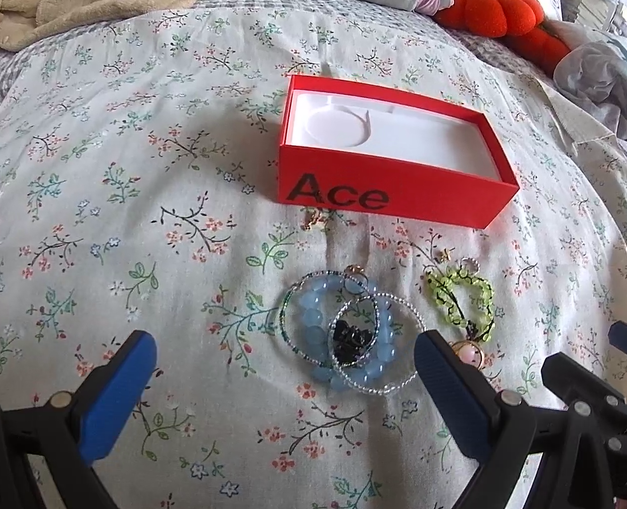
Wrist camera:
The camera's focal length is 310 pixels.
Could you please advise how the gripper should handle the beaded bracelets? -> Gently, without pulling the strands
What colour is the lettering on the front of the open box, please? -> The lettering is black.
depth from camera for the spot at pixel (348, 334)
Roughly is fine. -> 172mm
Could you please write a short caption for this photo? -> A robot gripper reaches towards beaded bracelets lying on a floral cloth beside an open box.
